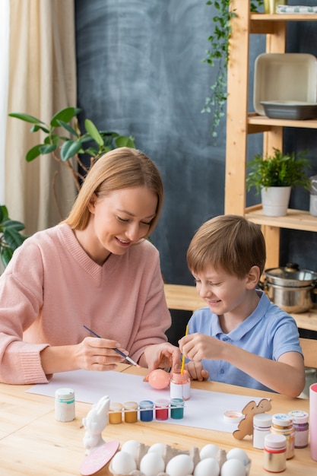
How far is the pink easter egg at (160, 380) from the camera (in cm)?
254.5
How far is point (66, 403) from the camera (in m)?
2.39
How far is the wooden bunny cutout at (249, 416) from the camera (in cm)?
230.0
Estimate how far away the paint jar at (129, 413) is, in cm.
237.9
